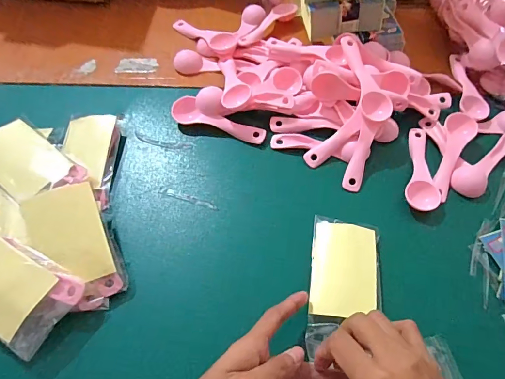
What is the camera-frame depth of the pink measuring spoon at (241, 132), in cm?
43.4
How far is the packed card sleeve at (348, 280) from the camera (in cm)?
34.5
